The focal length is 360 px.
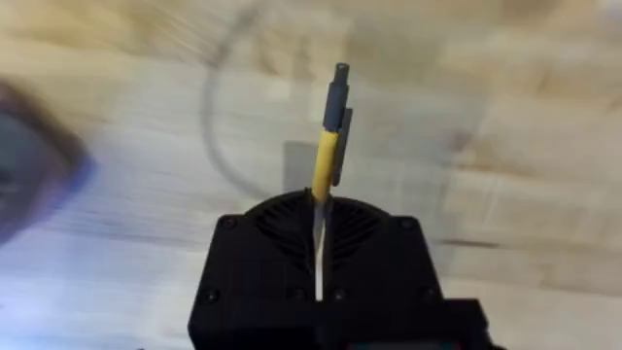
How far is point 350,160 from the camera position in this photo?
25.5 cm

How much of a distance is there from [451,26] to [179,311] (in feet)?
0.981

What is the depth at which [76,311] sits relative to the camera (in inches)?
11.66

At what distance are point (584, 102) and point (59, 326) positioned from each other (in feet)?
1.452

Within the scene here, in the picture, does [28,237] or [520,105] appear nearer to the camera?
[520,105]

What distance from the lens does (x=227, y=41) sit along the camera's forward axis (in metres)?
0.223

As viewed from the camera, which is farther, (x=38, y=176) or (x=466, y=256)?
(x=466, y=256)

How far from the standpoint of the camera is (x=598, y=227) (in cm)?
28.0

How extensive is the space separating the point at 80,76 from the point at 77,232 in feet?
0.395

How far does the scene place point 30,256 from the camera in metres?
0.277

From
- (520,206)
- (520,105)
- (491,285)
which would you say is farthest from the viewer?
(491,285)

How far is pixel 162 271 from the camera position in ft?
0.935

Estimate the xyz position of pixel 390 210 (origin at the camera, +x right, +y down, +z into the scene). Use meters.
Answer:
(0.057, 0.031, 0.270)

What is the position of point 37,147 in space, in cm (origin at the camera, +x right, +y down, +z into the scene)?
(-17.1, -1.4, 21.8)

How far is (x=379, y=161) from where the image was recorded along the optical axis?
0.256 m

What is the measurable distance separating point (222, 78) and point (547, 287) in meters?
0.310

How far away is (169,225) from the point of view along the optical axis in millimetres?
271
